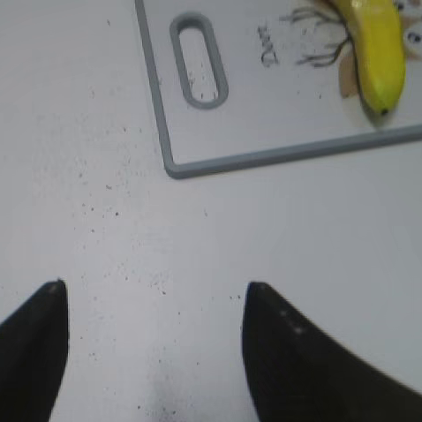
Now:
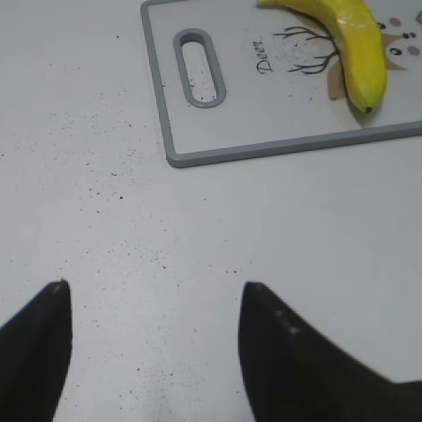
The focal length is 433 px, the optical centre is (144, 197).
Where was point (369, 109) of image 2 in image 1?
[385, 111]
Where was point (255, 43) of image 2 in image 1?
[260, 30]
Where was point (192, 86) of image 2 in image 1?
[191, 83]
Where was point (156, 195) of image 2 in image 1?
[154, 210]
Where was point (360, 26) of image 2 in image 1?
[377, 12]
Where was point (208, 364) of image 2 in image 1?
[212, 398]
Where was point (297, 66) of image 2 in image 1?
[305, 57]
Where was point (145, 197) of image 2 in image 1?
[142, 212]
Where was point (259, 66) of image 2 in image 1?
[264, 57]
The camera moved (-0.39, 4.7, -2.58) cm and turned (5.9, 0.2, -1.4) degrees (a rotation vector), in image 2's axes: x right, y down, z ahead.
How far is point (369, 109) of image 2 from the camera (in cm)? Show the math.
Match in image 1: (385, 111)
Lens distortion: small
With the camera's turn undone = (385, 111) rotated by (-5.9, -0.2, 1.4) degrees = (381, 162)
Disparity in y = 162 - 109 = 53 px
Pixels from centre = 162 - 197 = -35 px
Depth = (focal length * move down - pixels from centre * move ahead) / disparity = (433 * 4.7 - (-35) * (-2.58)) / 53 = (2035.1 - 90.3) / 53 = 1944.8 / 53 = 36.7 cm
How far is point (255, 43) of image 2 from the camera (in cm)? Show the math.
Match in image 1: (260, 30)
Lens distortion: small
With the camera's turn undone = (260, 30) rotated by (-5.9, -0.2, 1.4) degrees = (258, 82)
Disparity in y = 82 - 43 = 39 px
Pixels from centre = 82 - 197 = -115 px
Depth = (focal length * move down - pixels from centre * move ahead) / disparity = (433 * 4.7 - (-115) * (-2.58)) / 39 = (2035.1 - 296.7) / 39 = 1738.4 / 39 = 44.6 cm
